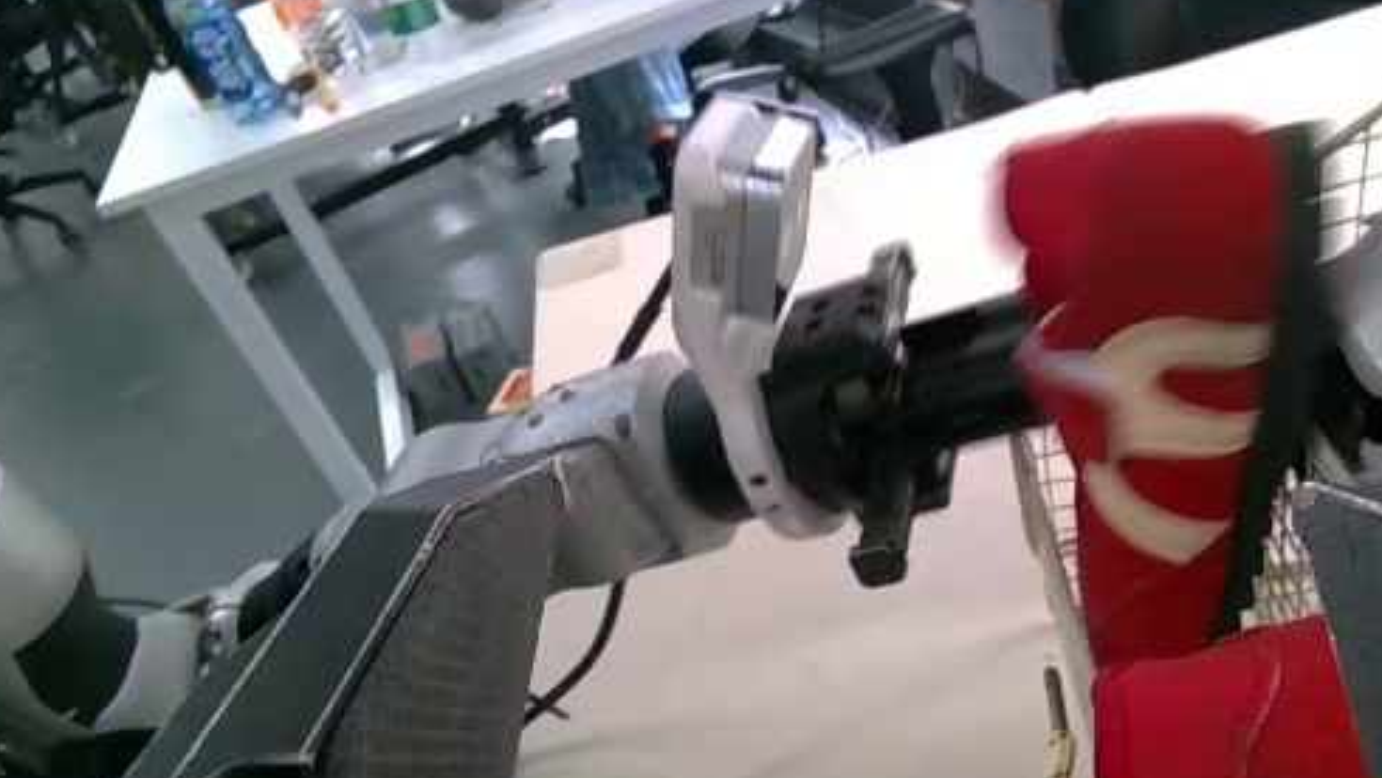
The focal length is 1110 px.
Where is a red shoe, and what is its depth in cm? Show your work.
Pixel: (1166, 232)
Edges: (1039, 405), (1310, 369)
Span in the image = √((1310 − 1039)² + (405 − 369)²) = 273 px
Physical span ≈ 5.5 cm
Distance from the camera = focal length × physical span / span in the image = 1110 × 5.5 / 273 = 22.4 cm
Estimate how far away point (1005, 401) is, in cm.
28.3
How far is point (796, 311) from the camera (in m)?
0.29
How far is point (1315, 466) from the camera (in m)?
0.26
